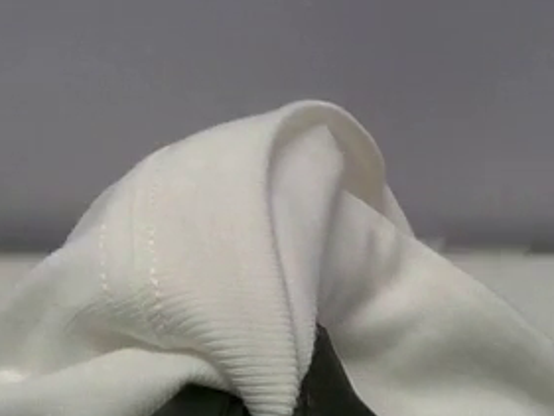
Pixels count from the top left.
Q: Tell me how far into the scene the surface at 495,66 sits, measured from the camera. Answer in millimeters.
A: It's roughly 594 millimeters from the lens.
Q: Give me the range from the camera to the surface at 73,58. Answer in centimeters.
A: Roughly 64.5 centimeters from the viewpoint.
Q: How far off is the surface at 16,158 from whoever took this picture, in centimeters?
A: It's 73.7 centimeters away.
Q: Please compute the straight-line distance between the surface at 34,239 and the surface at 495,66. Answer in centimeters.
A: My estimate is 49.7 centimeters.
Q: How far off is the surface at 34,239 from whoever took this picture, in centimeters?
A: Close to 81.6 centimeters.
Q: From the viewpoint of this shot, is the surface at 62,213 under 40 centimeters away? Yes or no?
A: no
